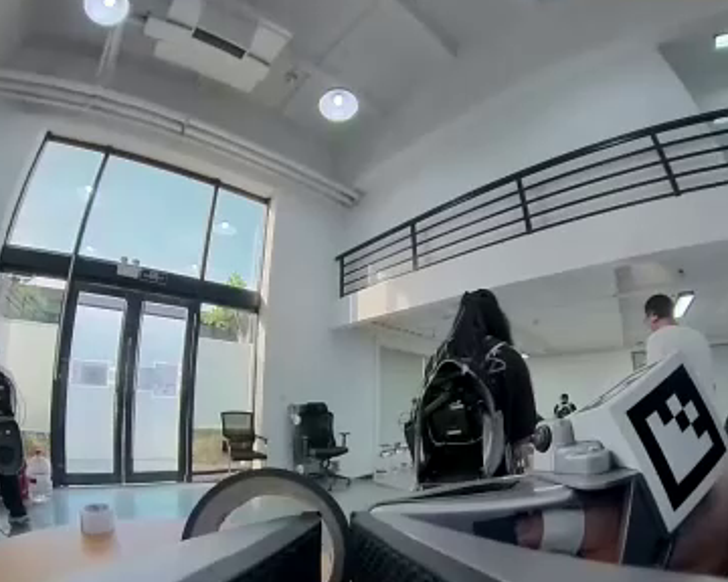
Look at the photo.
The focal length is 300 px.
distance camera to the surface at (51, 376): 223 cm.
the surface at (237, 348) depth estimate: 396 cm.
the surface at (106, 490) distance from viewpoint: 214 cm.
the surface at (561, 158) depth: 295 cm.
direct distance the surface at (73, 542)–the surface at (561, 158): 428 cm.
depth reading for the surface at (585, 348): 574 cm.
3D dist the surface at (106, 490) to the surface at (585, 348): 836 cm.
